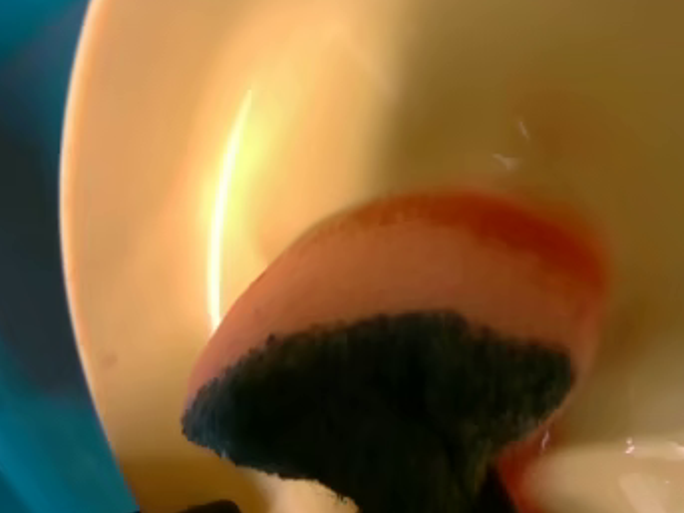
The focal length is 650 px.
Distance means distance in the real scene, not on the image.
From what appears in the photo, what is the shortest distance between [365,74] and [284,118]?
0.014m

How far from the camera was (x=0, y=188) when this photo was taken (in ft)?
0.461

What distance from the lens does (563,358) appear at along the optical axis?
0.264ft

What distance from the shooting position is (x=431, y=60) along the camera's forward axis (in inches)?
3.19

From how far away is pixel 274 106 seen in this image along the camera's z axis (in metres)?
0.092

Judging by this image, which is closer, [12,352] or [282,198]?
[282,198]

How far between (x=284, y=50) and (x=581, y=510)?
81mm

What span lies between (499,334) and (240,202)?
4.6cm

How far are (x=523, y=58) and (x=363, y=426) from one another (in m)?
0.048

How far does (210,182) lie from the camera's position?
0.101 m

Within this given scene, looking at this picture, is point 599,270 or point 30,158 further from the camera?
point 30,158

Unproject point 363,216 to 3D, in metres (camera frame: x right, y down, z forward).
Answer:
(0.003, -0.006, 0.094)

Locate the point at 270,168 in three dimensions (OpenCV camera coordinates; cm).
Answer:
(-1.0, -1.3, 9.7)

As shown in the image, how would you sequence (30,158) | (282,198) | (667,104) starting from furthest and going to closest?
(30,158) > (282,198) > (667,104)

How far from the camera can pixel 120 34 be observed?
8.3 centimetres

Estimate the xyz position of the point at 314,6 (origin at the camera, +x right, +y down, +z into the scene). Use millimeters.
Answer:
(-3, -32, 83)

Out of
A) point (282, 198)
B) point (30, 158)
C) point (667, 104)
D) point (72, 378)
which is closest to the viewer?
point (667, 104)

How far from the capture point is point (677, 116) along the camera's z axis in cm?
6.9

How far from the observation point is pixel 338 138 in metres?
0.091

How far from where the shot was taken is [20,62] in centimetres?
12.1

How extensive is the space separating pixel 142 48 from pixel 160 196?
0.074 ft

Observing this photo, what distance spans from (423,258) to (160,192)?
41mm

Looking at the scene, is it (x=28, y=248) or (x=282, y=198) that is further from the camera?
(x=28, y=248)
